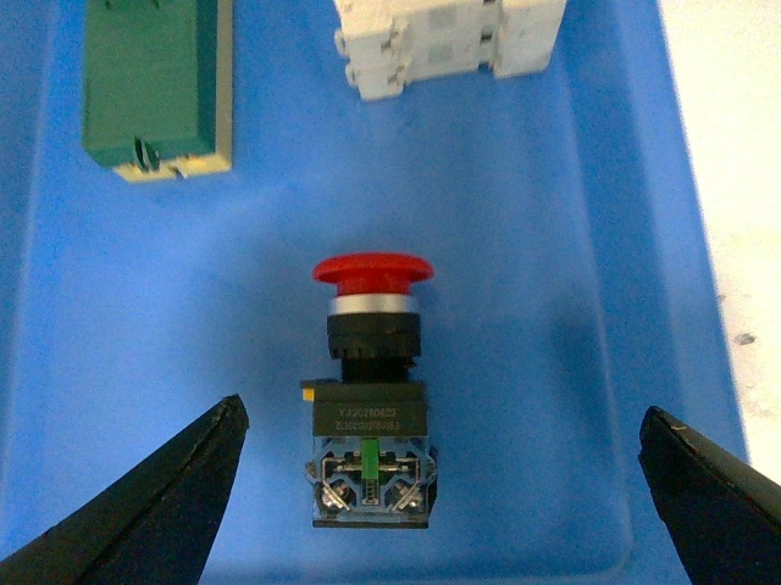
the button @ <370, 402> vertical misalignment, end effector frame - Down 2.2 centimetres.
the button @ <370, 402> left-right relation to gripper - Left.
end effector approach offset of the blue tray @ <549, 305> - 6.7 centimetres.
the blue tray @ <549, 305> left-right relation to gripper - Right.
